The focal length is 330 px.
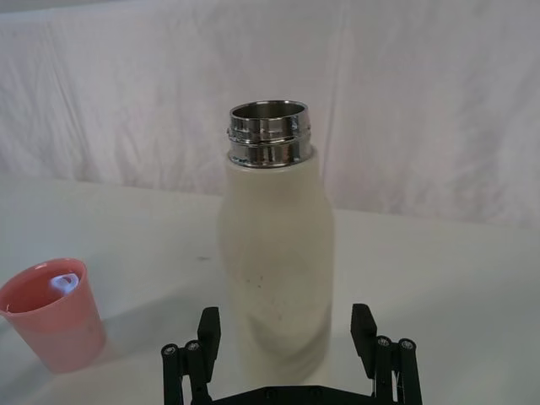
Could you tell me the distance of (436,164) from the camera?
0.499 metres

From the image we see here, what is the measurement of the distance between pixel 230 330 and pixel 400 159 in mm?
360

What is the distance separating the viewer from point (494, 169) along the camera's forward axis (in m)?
0.479

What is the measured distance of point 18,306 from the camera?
0.898 ft

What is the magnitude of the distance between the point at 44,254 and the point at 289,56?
17.60 inches

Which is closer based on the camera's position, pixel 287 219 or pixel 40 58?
pixel 287 219

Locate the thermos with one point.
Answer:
[274, 253]

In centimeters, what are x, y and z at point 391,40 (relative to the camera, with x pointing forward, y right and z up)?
(43.7, 15.8, 22.3)

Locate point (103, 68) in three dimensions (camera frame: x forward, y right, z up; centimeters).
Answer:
(60.0, -30.9, 25.3)

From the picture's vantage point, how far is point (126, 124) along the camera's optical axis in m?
0.642

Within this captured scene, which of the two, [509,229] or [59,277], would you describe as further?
[509,229]

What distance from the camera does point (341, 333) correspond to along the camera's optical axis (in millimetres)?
312

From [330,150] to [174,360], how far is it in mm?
444

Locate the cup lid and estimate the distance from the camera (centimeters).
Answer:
(51, 311), 25.3 centimeters

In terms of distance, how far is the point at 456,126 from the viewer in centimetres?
46.5

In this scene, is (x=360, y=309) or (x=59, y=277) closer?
(x=360, y=309)

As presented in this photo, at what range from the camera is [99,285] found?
0.392m

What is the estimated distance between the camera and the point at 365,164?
1.739 feet

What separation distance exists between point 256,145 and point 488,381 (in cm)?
26.9
